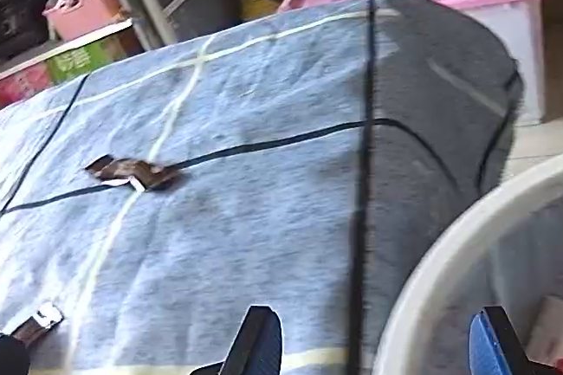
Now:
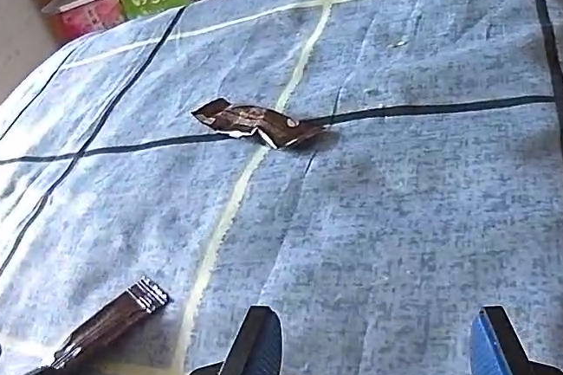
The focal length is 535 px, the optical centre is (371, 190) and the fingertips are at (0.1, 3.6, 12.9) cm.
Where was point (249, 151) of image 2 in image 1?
[125, 196]
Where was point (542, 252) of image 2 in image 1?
[324, 250]
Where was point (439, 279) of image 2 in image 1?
[245, 279]
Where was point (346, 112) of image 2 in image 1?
[198, 156]
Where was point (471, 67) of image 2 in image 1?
[298, 106]
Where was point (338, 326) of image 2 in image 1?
[172, 322]
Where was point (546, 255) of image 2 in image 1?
[327, 252]
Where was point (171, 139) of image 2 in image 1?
[71, 193]
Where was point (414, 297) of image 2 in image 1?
[227, 295]
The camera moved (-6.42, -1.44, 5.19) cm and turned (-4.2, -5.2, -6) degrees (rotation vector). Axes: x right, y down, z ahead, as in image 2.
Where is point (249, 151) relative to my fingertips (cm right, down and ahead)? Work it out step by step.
Match in image 1: (125, 196)
Lens distortion: too large to triangulate
Depth by eye ~ 29.4 cm
Right of the camera ~ -6.9 cm
Down from the camera ~ -2.2 cm
From the fingertips = (right, down, depth) - fingertips = (-6.9, -2.2, 29.4) - (0.1, 3.6, 12.9) = (-7.0, -5.8, 16.5) cm
Between the fingers? no
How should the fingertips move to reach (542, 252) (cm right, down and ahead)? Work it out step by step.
Match in image 1: (324, 250)
Lens distortion: small
Without the rotation = (324, 250) rotated by (4.2, 5.2, 6) degrees = (369, 208)
Parallax in x = 369 - 542 = -173 px
Pixels from centre = 369 - 371 = -2 px
Depth = (focal length * move right - pixels from centre * move ahead) / parallax = (535 * (-6.42) - (-2) * 5.19) / (-173) = (-3434.7 - (-10.38)) / (-173) = -3424.32 / (-173) = 19.8 cm
Right of the camera ~ 6.6 cm
Down from the camera ~ 2.4 cm
From the fingertips = (right, down, depth) - fingertips = (6.6, 2.4, 19.8) - (0.1, 3.6, 12.9) = (6.5, -1.2, 6.9) cm
Between the fingers? no
